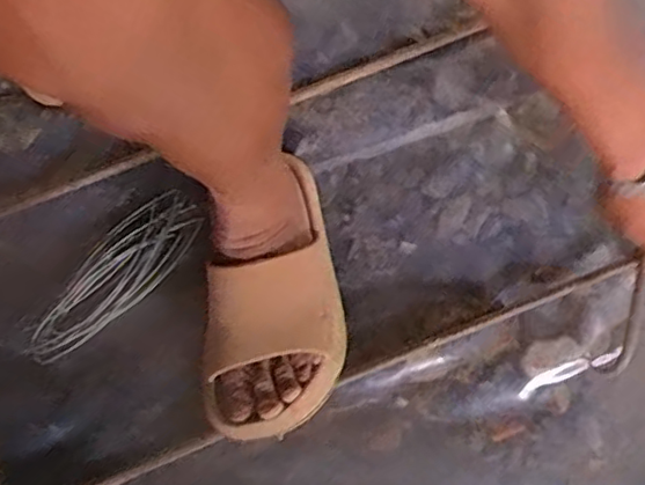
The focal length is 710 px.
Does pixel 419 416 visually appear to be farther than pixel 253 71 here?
Yes

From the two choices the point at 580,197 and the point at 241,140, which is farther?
the point at 580,197

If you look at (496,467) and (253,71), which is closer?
(253,71)

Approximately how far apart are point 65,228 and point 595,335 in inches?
20.45

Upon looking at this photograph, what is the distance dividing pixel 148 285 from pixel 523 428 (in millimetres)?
370

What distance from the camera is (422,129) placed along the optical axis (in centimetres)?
69.4

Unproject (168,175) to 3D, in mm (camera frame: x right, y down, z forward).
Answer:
(-153, -67, 699)

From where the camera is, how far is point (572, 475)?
613 millimetres

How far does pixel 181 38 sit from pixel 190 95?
3.7 cm

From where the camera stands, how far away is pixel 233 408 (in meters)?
0.585

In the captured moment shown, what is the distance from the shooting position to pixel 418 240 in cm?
68.0

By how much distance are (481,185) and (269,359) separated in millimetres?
271

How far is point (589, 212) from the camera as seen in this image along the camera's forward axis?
664mm

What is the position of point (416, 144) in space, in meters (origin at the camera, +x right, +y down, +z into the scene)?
(0.094, -0.098, 0.703)

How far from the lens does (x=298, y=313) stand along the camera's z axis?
1.900 ft

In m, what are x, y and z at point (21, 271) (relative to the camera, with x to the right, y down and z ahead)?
(-0.302, 0.029, 0.707)

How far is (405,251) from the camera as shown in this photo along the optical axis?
676 mm

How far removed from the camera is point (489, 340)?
64.3 cm

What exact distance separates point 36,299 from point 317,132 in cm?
32.2

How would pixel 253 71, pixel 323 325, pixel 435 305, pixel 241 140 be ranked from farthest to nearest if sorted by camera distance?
1. pixel 435 305
2. pixel 323 325
3. pixel 241 140
4. pixel 253 71

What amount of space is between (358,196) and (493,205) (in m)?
0.131

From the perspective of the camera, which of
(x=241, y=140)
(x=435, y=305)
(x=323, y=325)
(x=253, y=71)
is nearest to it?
(x=253, y=71)

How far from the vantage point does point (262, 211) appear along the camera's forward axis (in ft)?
1.825
